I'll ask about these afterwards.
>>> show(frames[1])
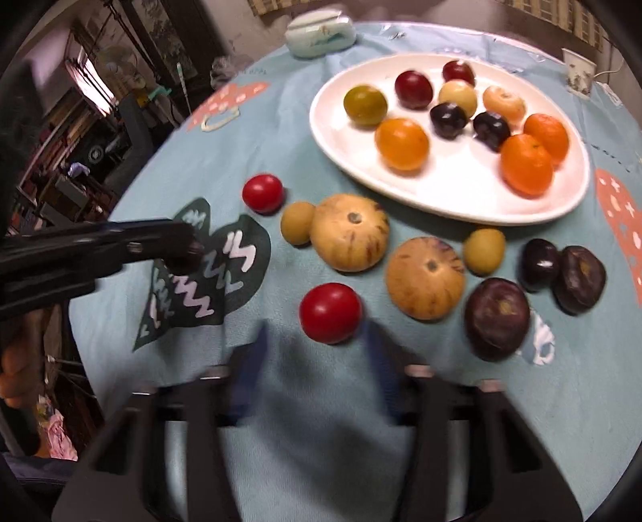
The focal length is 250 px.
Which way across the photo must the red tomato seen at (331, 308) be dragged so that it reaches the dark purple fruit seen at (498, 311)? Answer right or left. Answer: right
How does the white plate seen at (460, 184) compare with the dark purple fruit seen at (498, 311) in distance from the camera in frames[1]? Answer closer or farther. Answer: farther
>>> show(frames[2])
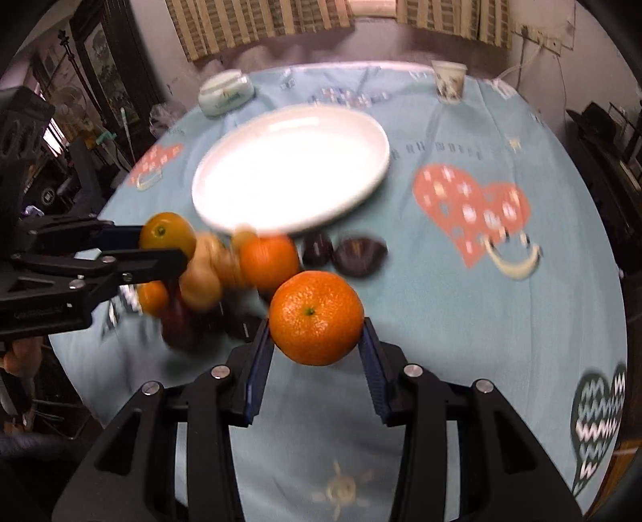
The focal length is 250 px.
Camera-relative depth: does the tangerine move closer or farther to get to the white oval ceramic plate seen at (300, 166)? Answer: farther
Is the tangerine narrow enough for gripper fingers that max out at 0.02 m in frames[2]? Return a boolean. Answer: False
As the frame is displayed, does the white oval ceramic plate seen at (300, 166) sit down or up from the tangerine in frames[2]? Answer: up
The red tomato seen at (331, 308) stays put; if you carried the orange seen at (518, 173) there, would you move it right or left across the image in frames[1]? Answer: left
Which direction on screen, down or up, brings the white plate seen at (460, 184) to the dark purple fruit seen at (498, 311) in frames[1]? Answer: down
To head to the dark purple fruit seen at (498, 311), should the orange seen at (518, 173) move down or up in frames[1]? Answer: down
